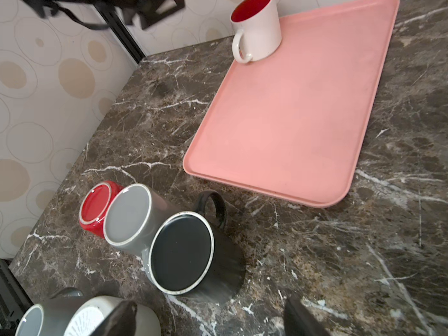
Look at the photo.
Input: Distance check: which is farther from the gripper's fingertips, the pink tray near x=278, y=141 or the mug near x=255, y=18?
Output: The mug
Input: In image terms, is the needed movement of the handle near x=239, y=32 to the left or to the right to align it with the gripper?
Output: Left
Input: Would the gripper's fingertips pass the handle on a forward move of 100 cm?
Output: Yes
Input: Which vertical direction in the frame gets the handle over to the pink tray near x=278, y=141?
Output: Down
